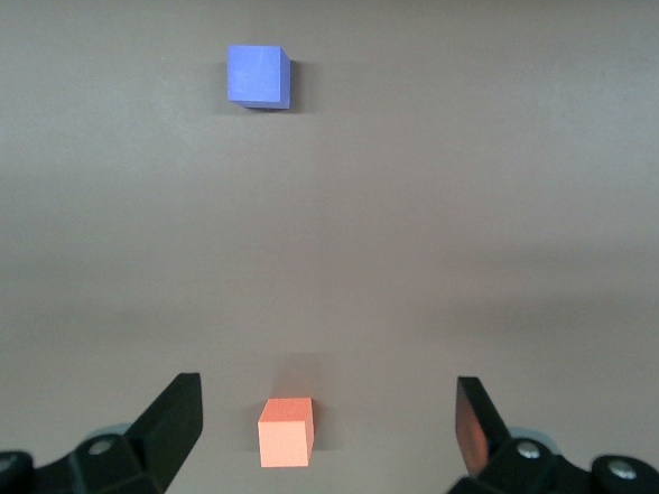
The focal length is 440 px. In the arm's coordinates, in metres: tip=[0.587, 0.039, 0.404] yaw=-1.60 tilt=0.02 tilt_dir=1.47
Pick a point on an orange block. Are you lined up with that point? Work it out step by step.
Orange block: at (287, 418)
Where the gripper would land: (356, 236)
Error right in the image ~ -0.091 m
Error up in the image ~ -0.232 m
Image right, in the arm's axes = (cos(yaw), sin(yaw)) = (cos(-1.60), sin(-1.60)) = (-0.029, -1.000)
Image up, in the arm's axes = (-sin(yaw), cos(yaw)) = (1.000, -0.029)
Move = error right * image right + error up * image up = -0.091 * (-0.029, -1.000) + (-0.232) * (1.000, -0.029) = (-0.229, 0.098) m
New position = tip + move = (0.587, 0.039) + (-0.229, 0.098) = (0.358, 0.137) m
Distance to move = sqrt((-0.229)**2 + 0.098**2) = 0.249 m
Lined up (within 0.02 m)? 0.249 >= 0.02, so no
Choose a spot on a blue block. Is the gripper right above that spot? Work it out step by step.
Blue block: at (258, 68)
Where the gripper would land: (356, 236)
Error right in the image ~ -0.107 m
Error up in the image ~ 0.199 m
Image right, in the arm's axes = (cos(yaw), sin(yaw)) = (cos(-1.60), sin(-1.60)) = (-0.029, -1.000)
Image up, in the arm's axes = (-sin(yaw), cos(yaw)) = (1.000, -0.029)
Move = error right * image right + error up * image up = -0.107 * (-0.029, -1.000) + 0.199 * (1.000, -0.029) = (0.202, 0.101) m
New position = tip + move = (0.587, 0.039) + (0.202, 0.101) = (0.789, 0.140) m
Distance to move = sqrt(0.202**2 + 0.101**2) = 0.226 m
Lined up (within 0.02 m)? 0.226 >= 0.02, so no
